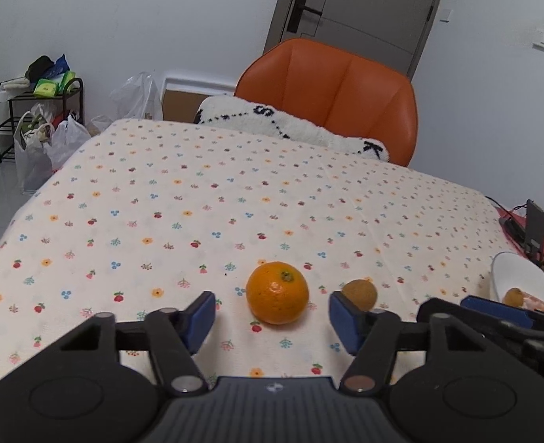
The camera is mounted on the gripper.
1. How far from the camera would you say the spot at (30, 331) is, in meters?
Around 0.122 meters.
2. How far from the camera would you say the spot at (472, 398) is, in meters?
Around 0.045 meters.
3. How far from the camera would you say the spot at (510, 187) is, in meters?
Around 0.850 meters.
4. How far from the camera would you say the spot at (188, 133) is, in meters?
Around 0.371 meters.
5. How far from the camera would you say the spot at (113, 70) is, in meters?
Around 1.309 meters.
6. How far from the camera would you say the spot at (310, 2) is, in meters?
Around 1.213 meters.
